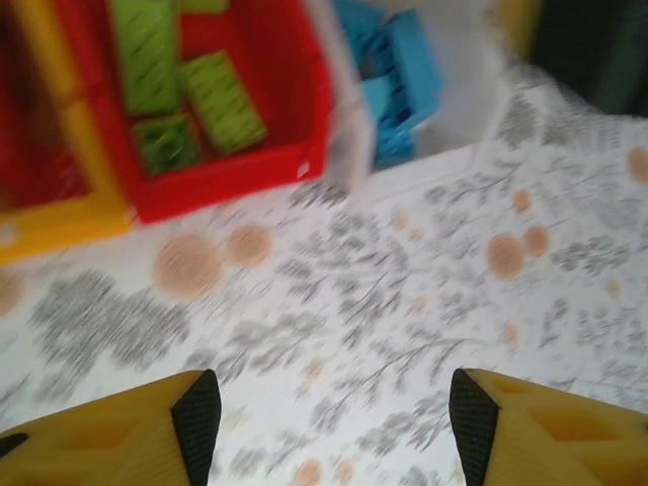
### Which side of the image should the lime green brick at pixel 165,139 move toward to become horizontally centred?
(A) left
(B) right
(B)

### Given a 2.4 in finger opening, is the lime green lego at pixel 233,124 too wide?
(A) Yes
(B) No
(B)

